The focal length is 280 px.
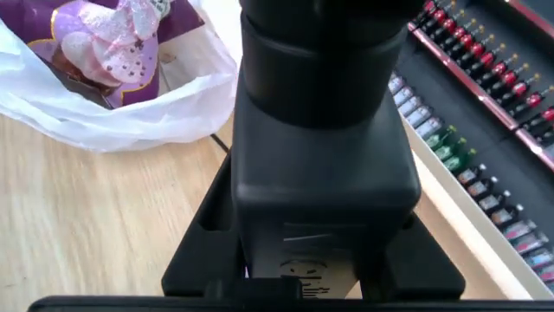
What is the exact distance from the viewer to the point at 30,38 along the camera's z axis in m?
0.245

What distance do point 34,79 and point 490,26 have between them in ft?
6.978

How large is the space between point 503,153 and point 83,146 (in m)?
1.996

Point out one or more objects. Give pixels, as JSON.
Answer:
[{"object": "shopping bag", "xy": [130, 121]}]

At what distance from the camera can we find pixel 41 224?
7.68 inches

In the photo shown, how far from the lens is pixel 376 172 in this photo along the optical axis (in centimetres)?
5.8

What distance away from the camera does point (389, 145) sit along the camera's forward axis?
0.061 metres

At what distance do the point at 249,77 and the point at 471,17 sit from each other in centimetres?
215.7

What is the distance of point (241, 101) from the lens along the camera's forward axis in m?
0.067

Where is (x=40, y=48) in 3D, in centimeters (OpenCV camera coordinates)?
(-20.9, -9.5, 25.1)

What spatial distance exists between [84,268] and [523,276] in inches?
15.91

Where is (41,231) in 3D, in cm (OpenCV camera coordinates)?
(-16.0, 5.2, 19.3)

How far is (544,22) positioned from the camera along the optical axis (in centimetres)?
139.2

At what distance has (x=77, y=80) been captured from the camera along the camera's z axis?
27.4 centimetres

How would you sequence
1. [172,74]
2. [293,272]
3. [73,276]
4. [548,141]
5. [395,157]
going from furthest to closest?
[548,141] > [172,74] > [73,276] > [293,272] > [395,157]

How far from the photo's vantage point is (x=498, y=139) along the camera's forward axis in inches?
63.30

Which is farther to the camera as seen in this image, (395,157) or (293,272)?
(293,272)

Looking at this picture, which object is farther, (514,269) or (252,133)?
(514,269)
